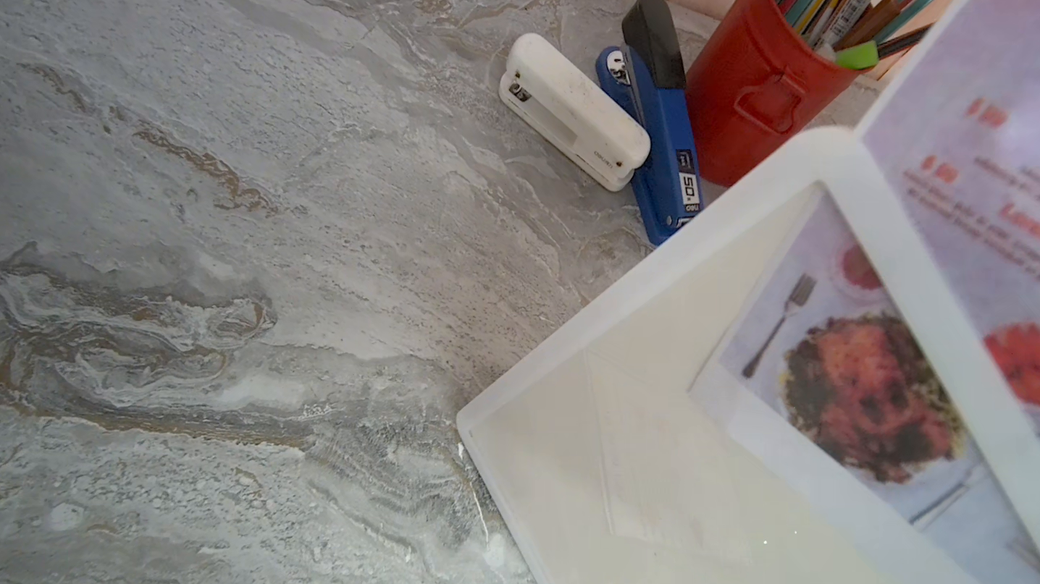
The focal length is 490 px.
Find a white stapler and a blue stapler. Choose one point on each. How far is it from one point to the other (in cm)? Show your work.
White stapler: at (550, 94), depth ~ 30.2 cm
Blue stapler: at (642, 79), depth ~ 32.5 cm
Gap across the image ~ 6.3 cm
Depth gap = 32.5 - 30.2 = 2.3 cm
Distance = sqrt(gap across the image**2 + depth gap**2) = sqrt(6.3**2 + 2.3**2) = 6.7 cm
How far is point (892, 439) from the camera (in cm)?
10.2
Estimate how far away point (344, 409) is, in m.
0.243
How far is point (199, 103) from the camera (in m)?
0.256
